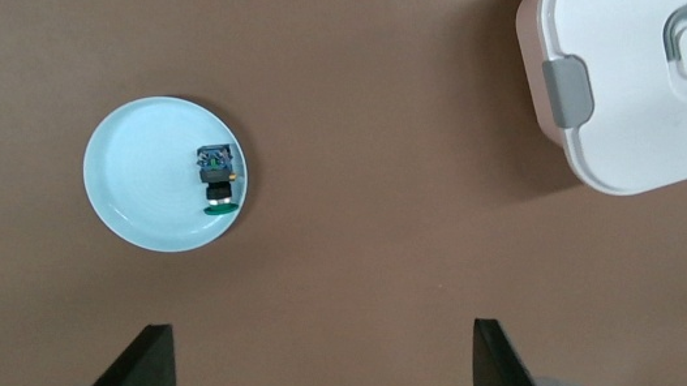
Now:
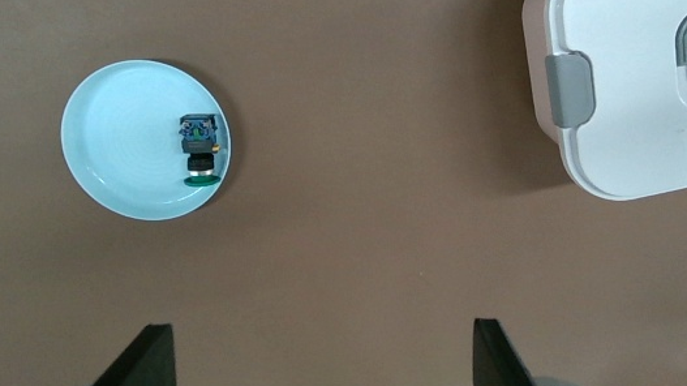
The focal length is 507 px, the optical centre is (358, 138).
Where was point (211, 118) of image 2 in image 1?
[227, 147]
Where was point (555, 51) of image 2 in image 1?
[551, 56]
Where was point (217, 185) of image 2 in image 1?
[236, 212]
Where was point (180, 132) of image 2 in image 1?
[198, 163]
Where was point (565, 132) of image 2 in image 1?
[567, 132]
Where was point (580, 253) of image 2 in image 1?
[595, 253]
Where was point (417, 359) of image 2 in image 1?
[444, 371]
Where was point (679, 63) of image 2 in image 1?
[669, 58]
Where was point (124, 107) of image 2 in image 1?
[143, 144]
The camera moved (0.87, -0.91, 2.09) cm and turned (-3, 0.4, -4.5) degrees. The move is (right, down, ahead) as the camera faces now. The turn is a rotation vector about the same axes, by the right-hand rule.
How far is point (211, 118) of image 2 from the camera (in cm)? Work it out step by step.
In image 1: (227, 147)
Lens distortion: small
Corrected for the turn = (227, 147) rotated by (3, -0.4, 4.5) degrees = (224, 110)
Shift in x = 224 - 211 = 13 px
Pixels from centre = 224 - 358 = -134 px
Depth = (focal length * move right - pixels from centre * move ahead) / shift = (507 * 0.87 - (-134) * 2.09) / 13 = (441.09 - (-280.06)) / 13 = 721.15 / 13 = 55.5 cm
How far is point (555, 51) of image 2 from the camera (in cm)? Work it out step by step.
In image 1: (551, 56)
Lens distortion: small
Corrected for the turn = (551, 56) rotated by (3, -0.4, 4.5) degrees = (556, 44)
Shift in y = 44 - 51 = -7 px, too small to triangulate
Estimated depth ~ 42.4 cm
